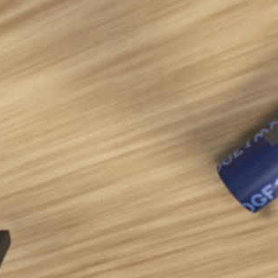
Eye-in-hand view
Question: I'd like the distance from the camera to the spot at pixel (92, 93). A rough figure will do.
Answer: 5 inches

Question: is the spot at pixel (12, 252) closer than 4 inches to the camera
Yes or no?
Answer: No

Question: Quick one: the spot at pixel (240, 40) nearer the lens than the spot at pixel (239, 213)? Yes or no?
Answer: Yes

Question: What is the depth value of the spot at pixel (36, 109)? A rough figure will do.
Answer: 5 inches

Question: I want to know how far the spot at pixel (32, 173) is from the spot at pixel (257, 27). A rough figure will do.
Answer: 4 inches

